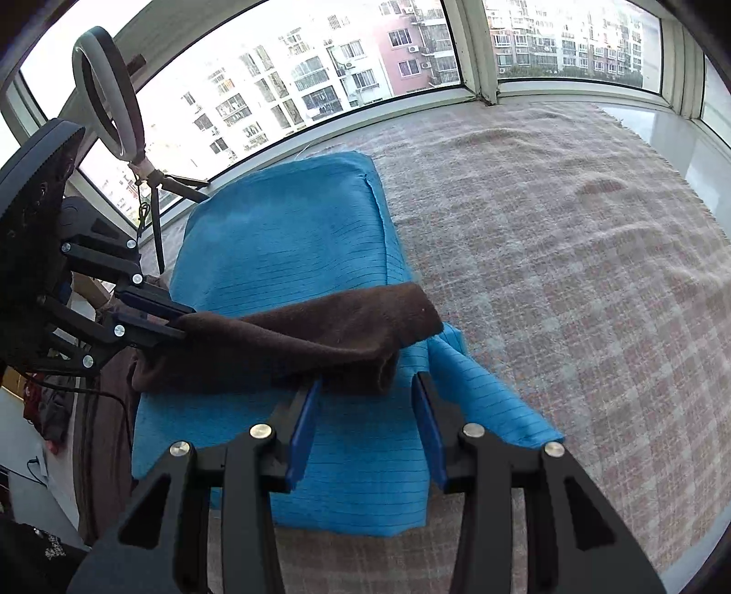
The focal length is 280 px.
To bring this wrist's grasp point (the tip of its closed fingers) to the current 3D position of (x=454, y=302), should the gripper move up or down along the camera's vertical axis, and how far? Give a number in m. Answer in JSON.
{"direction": "up", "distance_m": 0.038}

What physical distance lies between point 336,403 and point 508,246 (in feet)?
0.64

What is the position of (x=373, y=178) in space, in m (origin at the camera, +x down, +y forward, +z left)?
(-0.106, 0.219, -0.005)

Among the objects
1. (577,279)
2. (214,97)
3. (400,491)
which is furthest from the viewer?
(214,97)

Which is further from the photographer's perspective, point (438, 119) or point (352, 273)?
point (438, 119)

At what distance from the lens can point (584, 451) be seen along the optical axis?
12.5 cm

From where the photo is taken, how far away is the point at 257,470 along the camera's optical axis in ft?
0.21

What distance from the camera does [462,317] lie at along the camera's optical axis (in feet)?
0.67

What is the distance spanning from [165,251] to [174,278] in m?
0.31

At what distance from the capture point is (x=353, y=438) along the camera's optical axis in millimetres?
120

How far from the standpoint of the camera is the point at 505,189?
254 millimetres

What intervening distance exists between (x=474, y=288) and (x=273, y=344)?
15.9 centimetres

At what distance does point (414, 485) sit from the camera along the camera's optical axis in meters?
0.10

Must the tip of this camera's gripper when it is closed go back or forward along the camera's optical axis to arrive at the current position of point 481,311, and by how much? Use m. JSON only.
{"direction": "forward", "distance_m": 0.072}

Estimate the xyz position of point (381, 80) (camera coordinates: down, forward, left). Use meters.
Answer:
(-0.403, 0.385, -0.027)

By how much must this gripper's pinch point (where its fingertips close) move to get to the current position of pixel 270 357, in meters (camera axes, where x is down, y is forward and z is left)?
(-0.011, 0.002, 0.048)

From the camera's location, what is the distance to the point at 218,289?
0.20 metres

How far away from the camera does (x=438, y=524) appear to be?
0.447ft

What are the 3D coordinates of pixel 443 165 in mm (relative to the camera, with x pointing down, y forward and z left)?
(-170, 303, -94)

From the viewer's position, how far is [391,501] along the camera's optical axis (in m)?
0.10

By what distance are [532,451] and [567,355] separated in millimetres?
128

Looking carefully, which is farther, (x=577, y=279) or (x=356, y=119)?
(x=356, y=119)

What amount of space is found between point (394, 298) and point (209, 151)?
0.56m

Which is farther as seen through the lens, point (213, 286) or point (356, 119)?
point (356, 119)

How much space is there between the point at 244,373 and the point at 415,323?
0.319ft

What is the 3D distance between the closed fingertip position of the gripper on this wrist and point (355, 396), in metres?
0.01

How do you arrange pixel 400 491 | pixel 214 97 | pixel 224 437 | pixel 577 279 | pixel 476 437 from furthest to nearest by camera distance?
1. pixel 214 97
2. pixel 577 279
3. pixel 224 437
4. pixel 400 491
5. pixel 476 437
